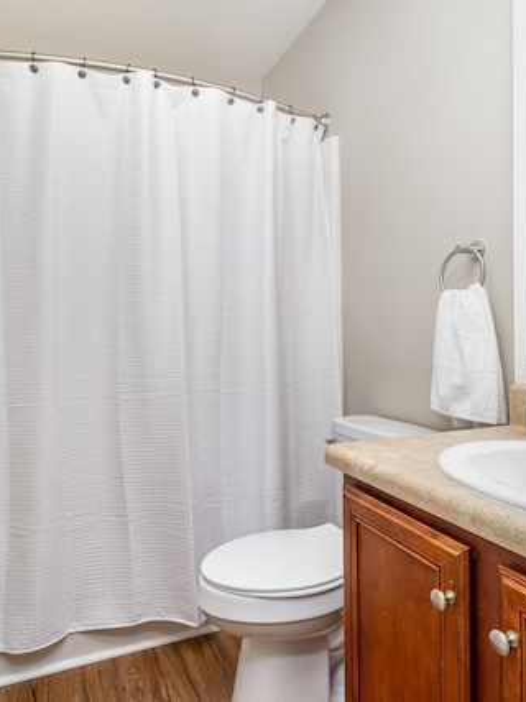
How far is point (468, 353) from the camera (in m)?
1.26
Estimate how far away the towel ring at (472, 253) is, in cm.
129.4
